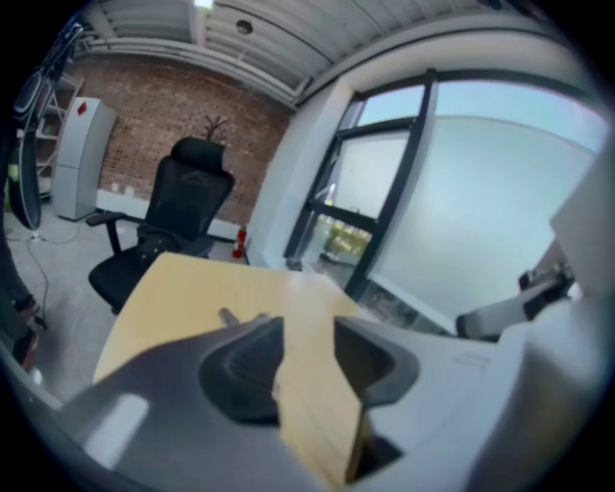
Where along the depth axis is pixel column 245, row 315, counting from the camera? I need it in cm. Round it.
27 cm or so.
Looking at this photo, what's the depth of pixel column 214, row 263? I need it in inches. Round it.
That's 15 in.
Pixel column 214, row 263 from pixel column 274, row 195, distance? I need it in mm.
Roughly 1353 mm.
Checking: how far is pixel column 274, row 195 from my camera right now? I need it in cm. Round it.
About 158 cm from the camera.
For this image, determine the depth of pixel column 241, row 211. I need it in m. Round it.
It's roughly 2.22 m from the lens.
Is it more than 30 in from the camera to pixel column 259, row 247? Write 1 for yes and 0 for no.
1
